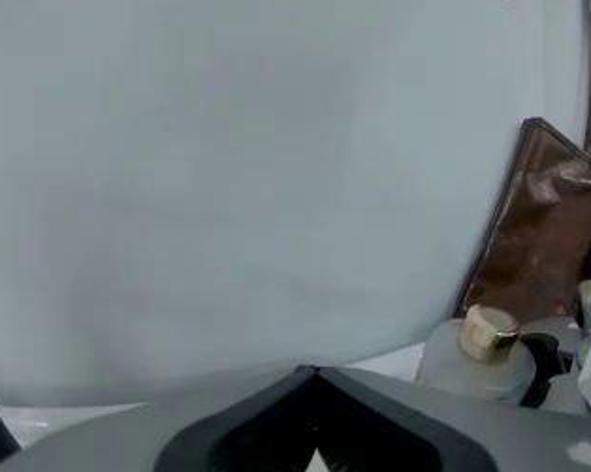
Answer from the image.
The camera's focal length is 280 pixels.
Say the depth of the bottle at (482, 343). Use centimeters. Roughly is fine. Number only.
12
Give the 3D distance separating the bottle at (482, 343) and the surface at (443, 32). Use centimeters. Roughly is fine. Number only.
23
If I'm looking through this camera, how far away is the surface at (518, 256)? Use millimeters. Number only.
227
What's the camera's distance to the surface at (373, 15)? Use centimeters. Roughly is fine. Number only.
16
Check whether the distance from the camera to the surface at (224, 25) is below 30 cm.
yep
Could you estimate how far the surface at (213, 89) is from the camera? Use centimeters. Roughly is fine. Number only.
15
